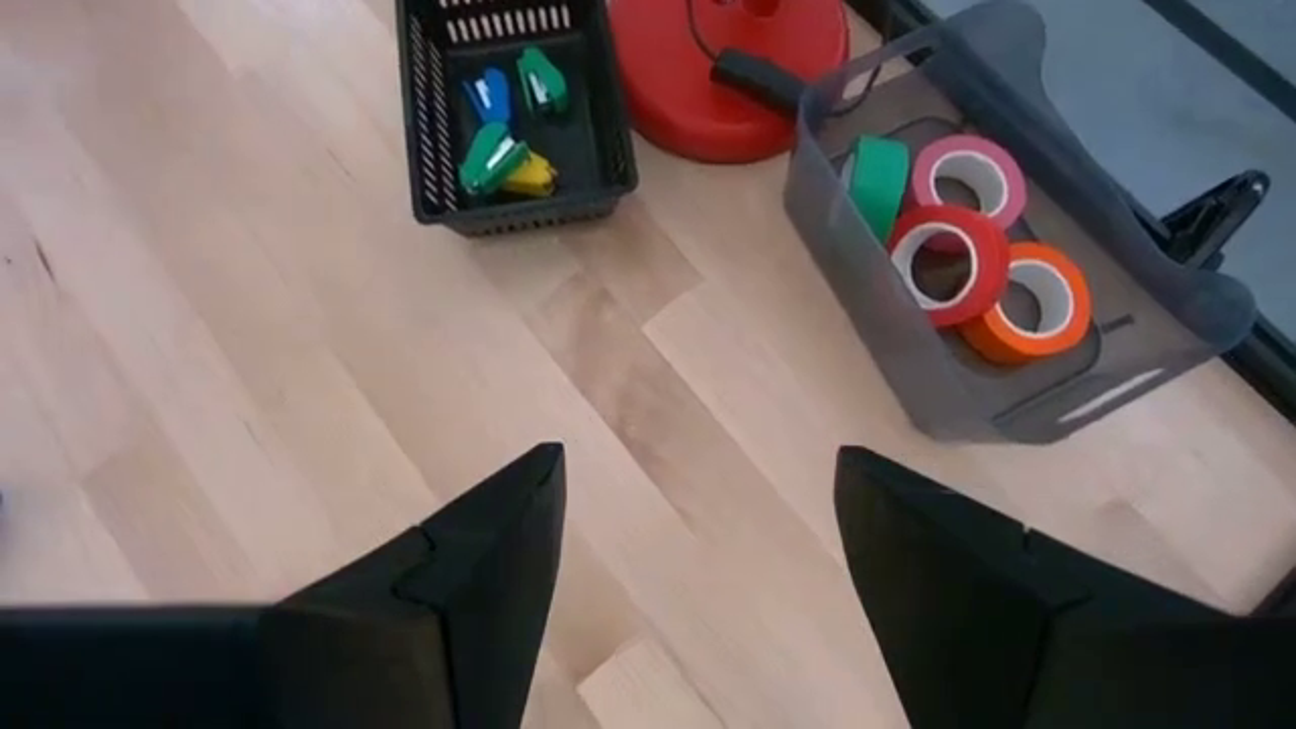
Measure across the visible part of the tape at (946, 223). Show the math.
Real span ~ 6.1 cm
Edge pixels: (921, 207), (988, 308)
Span in the image = sqrt((988 - 921)**2 + (308 - 207)**2) = 121 px
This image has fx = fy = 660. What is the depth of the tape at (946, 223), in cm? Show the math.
Distance = focal length * real span / span in the image = 660 * 6.1 / 121 = 33.3 cm
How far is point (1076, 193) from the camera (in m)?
0.36
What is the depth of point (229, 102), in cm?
40.0
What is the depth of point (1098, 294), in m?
0.36
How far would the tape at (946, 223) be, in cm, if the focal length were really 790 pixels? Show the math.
Distance = focal length * real span / span in the image = 790 * 6.1 / 121 = 39.8 cm
